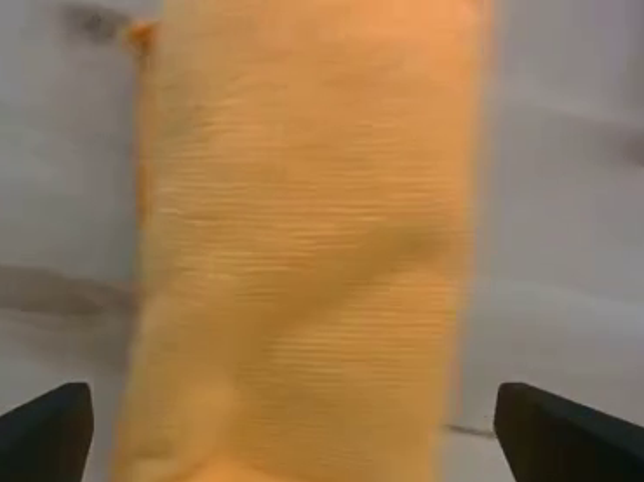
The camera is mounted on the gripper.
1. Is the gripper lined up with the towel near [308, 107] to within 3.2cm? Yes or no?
no
